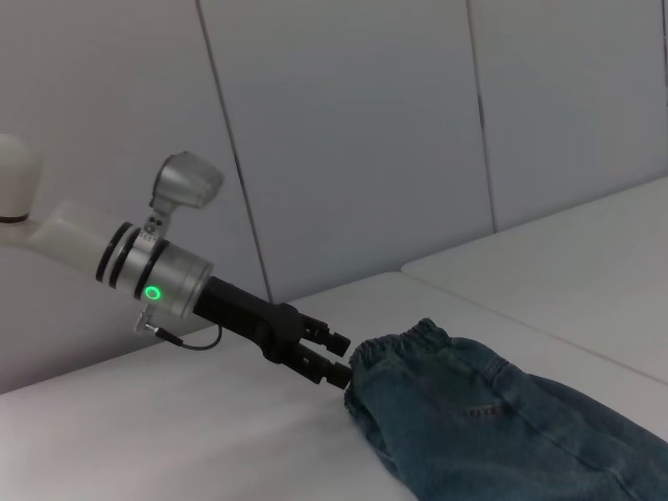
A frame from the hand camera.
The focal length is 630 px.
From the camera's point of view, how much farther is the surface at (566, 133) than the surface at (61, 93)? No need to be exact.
My estimate is 28 cm.

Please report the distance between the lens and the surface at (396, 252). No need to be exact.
That's 97 cm.

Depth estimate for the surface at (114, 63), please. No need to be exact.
About 75 cm from the camera.

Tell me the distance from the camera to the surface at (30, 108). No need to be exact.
It's about 73 cm away.

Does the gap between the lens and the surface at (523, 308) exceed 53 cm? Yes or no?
Yes.

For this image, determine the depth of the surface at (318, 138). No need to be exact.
Close to 87 cm.

